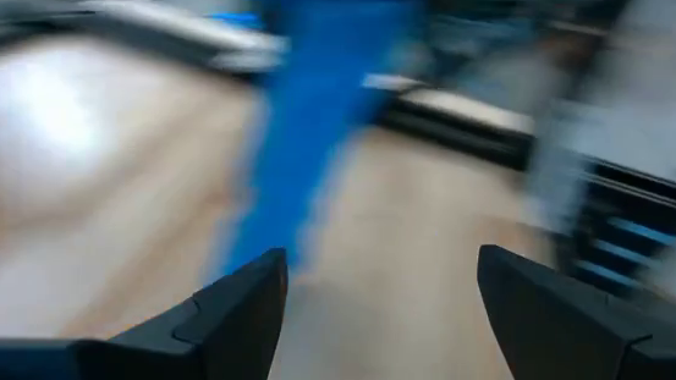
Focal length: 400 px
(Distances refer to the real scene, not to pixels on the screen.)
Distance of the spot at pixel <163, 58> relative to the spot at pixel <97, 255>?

38.0 cm

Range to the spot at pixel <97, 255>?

32.7 cm

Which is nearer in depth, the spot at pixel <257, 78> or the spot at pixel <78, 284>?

the spot at pixel <78, 284>

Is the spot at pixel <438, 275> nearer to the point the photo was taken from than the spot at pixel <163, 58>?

yes

